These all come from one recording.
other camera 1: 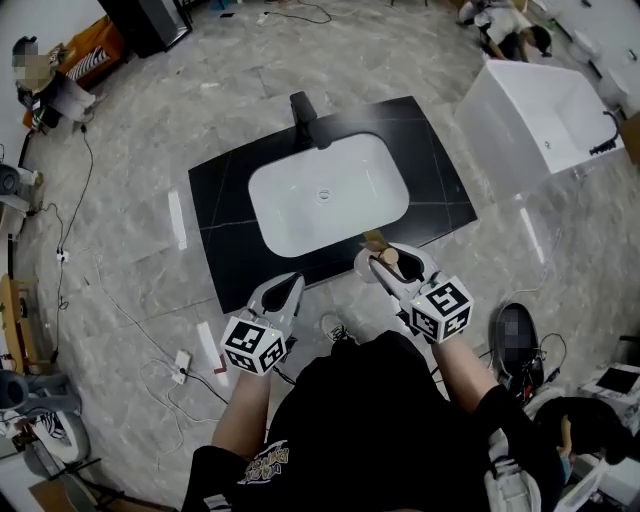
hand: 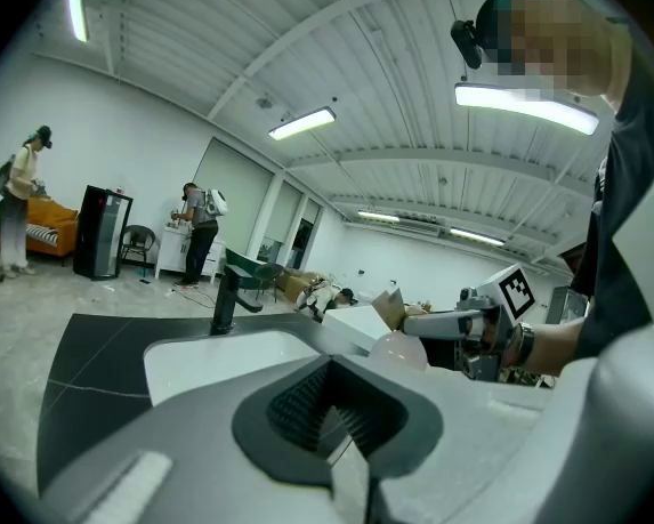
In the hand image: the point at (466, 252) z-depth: 3.71 m.
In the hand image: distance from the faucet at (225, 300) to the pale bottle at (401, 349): 0.44 m.
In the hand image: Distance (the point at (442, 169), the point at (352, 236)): 3.40 m.
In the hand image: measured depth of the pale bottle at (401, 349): 0.19 m.
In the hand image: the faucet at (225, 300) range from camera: 0.42 m.
